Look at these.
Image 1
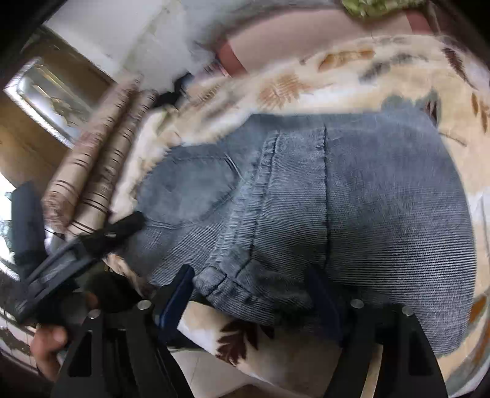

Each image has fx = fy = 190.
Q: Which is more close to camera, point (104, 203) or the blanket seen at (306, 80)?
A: blanket seen at (306, 80)
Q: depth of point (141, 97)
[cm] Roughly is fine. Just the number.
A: 58
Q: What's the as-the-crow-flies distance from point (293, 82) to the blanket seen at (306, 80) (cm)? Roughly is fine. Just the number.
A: 2
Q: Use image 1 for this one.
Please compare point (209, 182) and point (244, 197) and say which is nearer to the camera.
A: point (244, 197)
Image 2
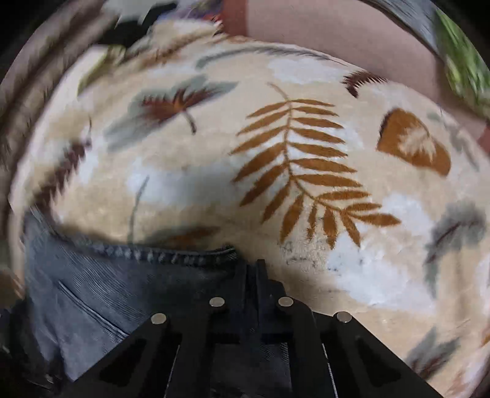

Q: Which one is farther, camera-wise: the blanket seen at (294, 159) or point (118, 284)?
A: blanket seen at (294, 159)
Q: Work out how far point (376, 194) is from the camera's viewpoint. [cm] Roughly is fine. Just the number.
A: 12
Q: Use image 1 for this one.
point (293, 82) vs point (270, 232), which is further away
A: point (293, 82)
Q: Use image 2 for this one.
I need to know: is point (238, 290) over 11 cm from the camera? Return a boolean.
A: false
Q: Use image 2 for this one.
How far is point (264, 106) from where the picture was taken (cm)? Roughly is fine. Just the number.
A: 15
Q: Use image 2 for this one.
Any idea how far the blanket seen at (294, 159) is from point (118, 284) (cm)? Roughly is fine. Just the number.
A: 14
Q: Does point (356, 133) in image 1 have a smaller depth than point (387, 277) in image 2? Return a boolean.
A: false
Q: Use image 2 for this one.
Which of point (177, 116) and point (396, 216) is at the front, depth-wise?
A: point (396, 216)
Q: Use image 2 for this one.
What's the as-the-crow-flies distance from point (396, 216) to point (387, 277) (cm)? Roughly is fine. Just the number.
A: 5
